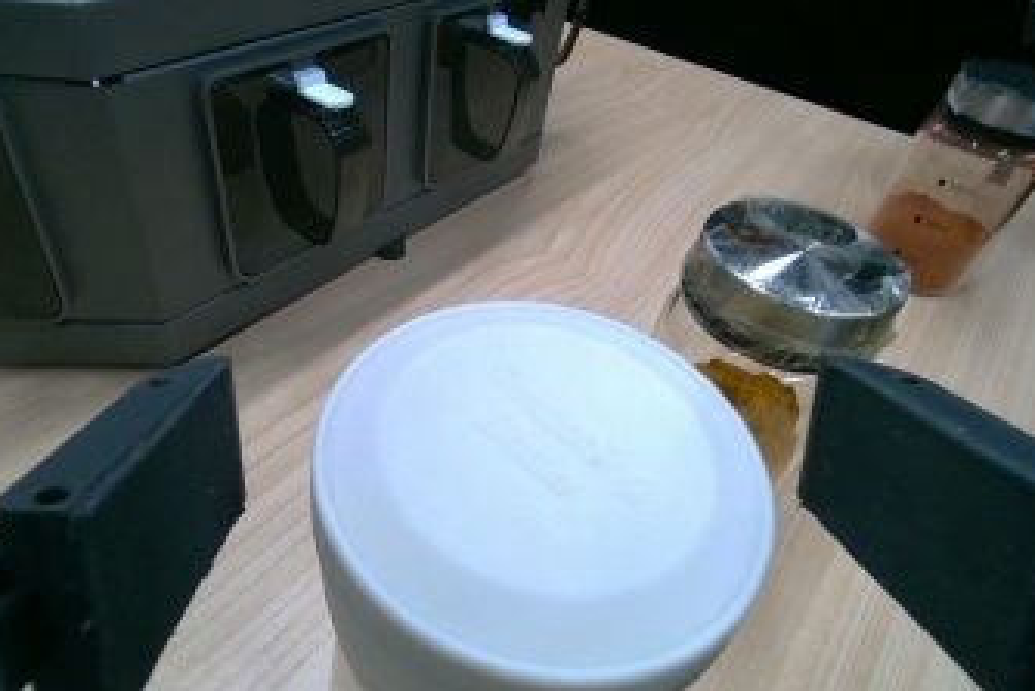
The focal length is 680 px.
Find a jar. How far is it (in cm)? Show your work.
Pixel: (1002, 122)
Edges: (918, 133), (1017, 203)
Size in pixels = sqrt((1017 - 918)**2 + (203 - 133)**2) = 121 px
True size ~ 6.9 cm
Distance from the camera = focal length * true size / size in pixels = 680 * 6.9 / 121 = 38.8 cm
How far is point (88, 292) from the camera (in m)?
0.27
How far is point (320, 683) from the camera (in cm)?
21.6
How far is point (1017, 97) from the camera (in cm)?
37.2
